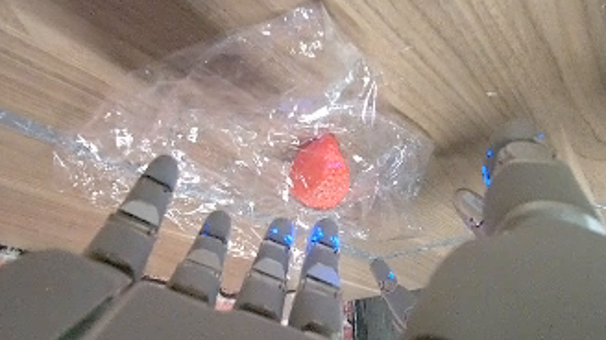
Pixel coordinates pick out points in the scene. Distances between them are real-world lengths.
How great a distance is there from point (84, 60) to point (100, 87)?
0.064 feet

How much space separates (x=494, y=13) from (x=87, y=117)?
0.22 m

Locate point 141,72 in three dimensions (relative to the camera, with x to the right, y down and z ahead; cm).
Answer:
(-8.4, -4.5, 21.5)

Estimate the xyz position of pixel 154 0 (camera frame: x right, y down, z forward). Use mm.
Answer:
(-63, -65, 178)

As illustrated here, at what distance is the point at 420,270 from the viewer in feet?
1.93

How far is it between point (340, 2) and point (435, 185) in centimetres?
20.1

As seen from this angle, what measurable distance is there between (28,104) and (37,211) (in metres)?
0.17

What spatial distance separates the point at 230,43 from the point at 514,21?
13.1 centimetres

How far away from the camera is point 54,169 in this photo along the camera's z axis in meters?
0.30

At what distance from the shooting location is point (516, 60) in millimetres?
220

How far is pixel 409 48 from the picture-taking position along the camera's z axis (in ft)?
0.69

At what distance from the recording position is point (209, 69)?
0.21m

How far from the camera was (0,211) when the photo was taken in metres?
0.36

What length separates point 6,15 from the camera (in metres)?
0.18

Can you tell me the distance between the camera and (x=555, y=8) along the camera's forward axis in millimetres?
192

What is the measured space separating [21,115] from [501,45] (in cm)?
26.7

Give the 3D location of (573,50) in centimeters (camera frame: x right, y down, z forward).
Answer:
(13.5, -5.4, 21.6)

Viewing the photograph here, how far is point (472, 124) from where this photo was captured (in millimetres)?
269
